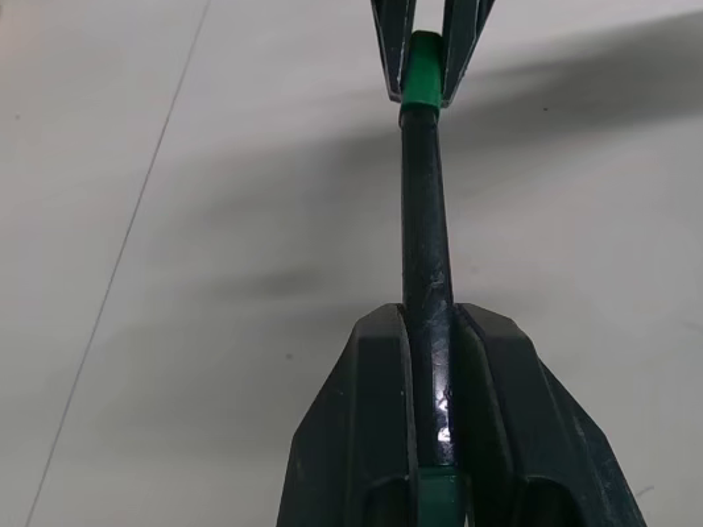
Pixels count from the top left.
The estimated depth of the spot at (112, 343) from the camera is 26.0 centimetres.
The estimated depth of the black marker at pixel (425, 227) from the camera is 10.2 centimetres.
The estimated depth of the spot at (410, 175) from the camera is 11.1 centimetres.
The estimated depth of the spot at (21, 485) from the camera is 22.9 centimetres.
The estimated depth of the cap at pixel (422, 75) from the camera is 12.8 centimetres.
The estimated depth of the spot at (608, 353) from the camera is 18.9 centimetres.
